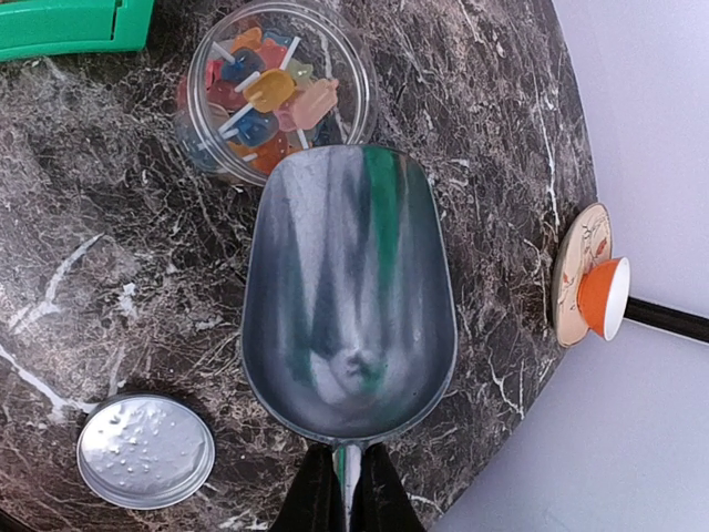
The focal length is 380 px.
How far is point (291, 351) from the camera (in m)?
0.093
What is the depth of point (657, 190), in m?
0.417
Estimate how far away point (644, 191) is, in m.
0.437
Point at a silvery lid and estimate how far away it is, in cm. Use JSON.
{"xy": [144, 448], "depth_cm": 18.8}
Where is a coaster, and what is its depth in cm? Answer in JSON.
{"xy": [587, 244], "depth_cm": 46.1}
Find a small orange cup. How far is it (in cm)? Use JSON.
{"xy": [604, 288], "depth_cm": 41.0}
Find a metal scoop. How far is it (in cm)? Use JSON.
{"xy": [348, 340], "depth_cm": 9.4}
